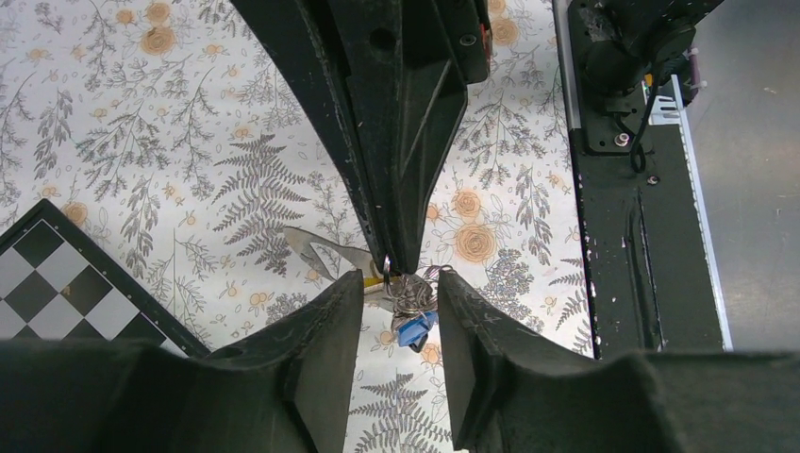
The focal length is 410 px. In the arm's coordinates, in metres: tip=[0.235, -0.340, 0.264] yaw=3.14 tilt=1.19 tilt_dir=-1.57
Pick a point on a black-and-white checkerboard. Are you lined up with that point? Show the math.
Black-and-white checkerboard: pixel (71, 297)
Spot straight below the gripper: (395, 281)
Offset right in the image ≈ -0.305 m
Offset up in the image ≈ 0.027 m, ignoring height (the point only appears below the landing spot because of the viewpoint)
Image right, in the arm's axes = (cos(yaw), sin(yaw)) = (cos(3.14), sin(3.14)) = (-1.000, 0.002)
Image up, in the arm's axes = (-sin(yaw), cos(yaw)) = (-0.002, -1.000)
Move = offset right * image right + offset up * image up = -0.305 * (-1.000, 0.002) + 0.027 * (-0.002, -1.000) = (0.305, -0.028) m
Goal = tip + move = (0.235, -0.340) + (0.305, -0.028) = (0.540, -0.368) m
Length of the move = sqrt(0.305^2 + (-0.028)^2) = 0.306 m
Lined up (within 0.02 m)? 0.306 >= 0.02, so no
